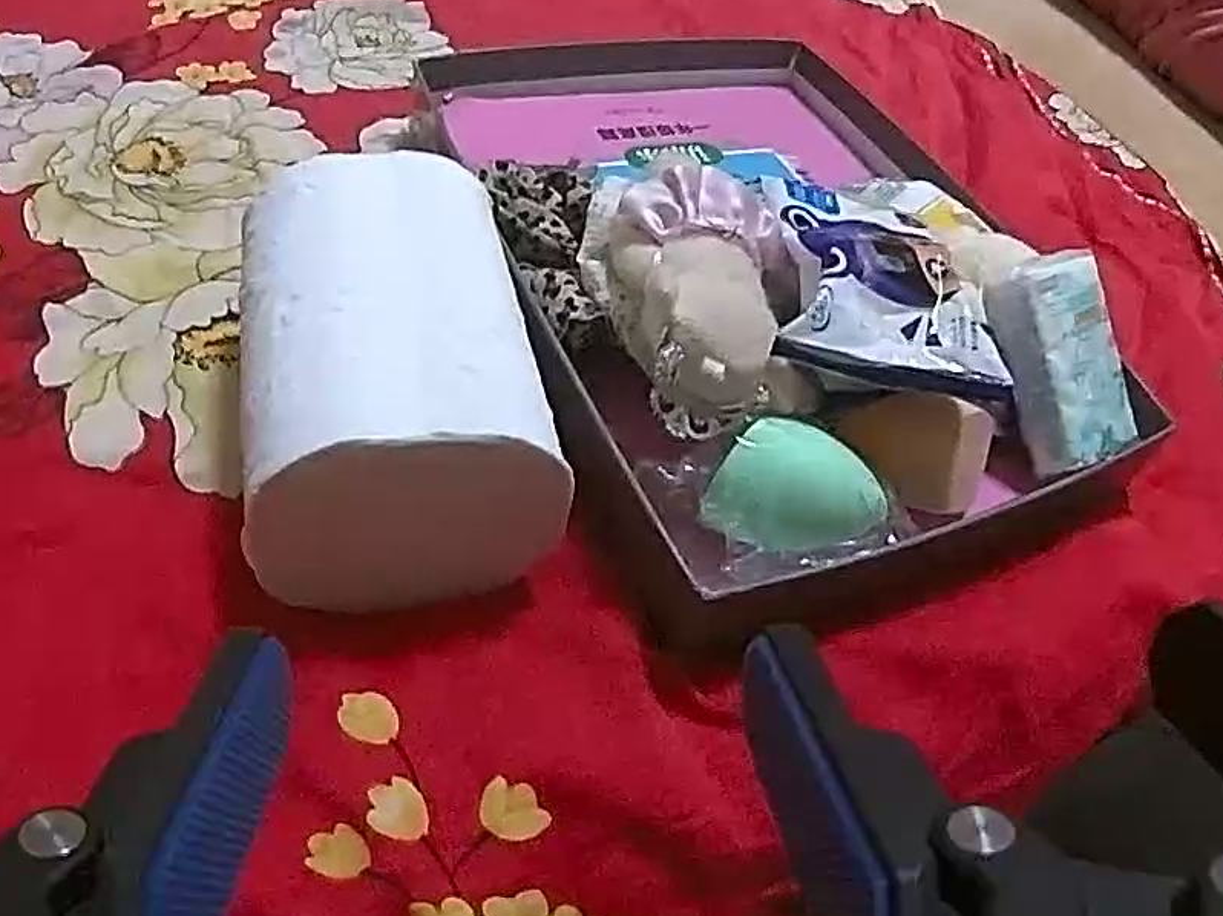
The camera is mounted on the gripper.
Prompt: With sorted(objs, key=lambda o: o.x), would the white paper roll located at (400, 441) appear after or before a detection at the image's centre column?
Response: before

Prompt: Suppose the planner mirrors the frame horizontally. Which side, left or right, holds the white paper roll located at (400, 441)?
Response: right

